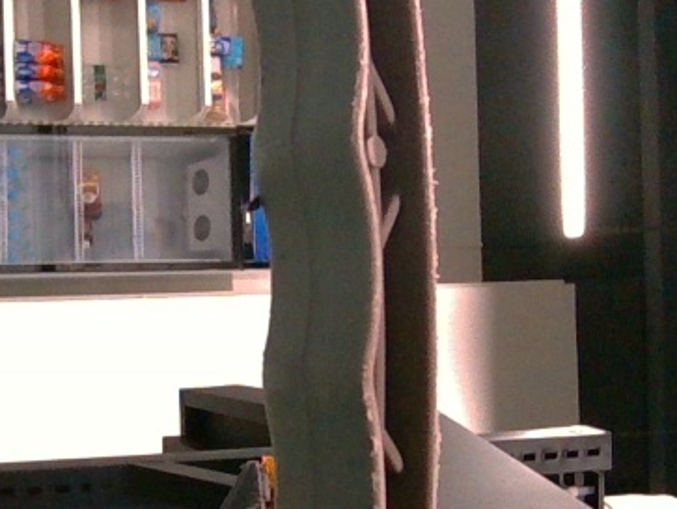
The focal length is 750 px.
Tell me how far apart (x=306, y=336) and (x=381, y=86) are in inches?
0.95

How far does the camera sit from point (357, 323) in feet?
0.215

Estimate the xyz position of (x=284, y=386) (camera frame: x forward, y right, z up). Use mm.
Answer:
(67, -5, -12)

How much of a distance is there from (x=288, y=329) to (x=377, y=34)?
0.029 metres

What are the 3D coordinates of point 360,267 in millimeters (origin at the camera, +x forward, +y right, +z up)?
(66, 2, -1)

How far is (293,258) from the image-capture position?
0.068 m

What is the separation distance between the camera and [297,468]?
2.59 inches

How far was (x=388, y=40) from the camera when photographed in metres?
0.072

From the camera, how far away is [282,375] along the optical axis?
0.067 metres

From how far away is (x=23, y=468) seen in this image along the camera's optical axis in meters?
0.628

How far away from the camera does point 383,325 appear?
6.9 cm

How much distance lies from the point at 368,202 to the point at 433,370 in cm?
1.7

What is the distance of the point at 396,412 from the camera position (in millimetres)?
69

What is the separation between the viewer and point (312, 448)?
0.065 meters

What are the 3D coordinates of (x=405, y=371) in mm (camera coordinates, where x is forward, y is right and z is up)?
(69, 6, -11)
